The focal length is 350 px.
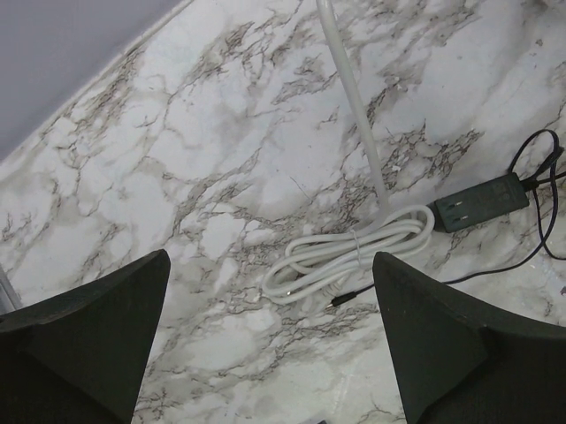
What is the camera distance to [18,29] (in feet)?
1.117

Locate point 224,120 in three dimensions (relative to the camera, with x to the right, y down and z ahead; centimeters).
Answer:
(-7.1, -11.0, 39.6)

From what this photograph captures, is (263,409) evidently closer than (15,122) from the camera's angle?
Yes

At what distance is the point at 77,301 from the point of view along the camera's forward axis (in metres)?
0.090

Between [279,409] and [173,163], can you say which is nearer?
[279,409]

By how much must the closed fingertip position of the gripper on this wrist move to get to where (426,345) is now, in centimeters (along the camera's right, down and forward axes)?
(4.5, 1.7, -5.5)

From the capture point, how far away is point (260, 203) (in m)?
0.384

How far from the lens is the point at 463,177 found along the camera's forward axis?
0.348 m

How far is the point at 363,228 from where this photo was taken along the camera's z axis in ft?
1.193

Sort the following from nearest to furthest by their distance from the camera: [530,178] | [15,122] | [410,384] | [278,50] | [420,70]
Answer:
1. [410,384]
2. [530,178]
3. [420,70]
4. [278,50]
5. [15,122]

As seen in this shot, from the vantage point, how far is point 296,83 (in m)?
0.384

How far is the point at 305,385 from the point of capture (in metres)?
0.365

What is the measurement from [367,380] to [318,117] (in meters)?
0.282

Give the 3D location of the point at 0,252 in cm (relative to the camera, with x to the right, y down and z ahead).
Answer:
(-36.8, 4.6, 44.1)

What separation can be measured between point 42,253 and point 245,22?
37.6 cm

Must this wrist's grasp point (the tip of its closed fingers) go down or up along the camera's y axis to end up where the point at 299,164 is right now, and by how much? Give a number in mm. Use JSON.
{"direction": "up", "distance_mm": 75}

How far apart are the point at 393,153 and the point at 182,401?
36.0cm

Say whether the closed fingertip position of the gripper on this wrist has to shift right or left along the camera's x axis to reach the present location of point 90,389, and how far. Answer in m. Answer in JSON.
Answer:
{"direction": "left", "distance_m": 0.045}

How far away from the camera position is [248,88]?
0.393m

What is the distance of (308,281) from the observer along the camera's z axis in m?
0.329

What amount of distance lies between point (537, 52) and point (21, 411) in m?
0.456

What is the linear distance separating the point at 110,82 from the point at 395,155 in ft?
1.162

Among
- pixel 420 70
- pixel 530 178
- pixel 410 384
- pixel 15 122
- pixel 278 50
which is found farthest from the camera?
pixel 15 122

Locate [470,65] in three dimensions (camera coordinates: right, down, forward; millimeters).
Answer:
(189, -155, 352)

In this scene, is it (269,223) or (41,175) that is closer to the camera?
(269,223)

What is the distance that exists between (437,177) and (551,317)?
170 millimetres

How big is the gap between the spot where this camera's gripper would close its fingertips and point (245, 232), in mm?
239
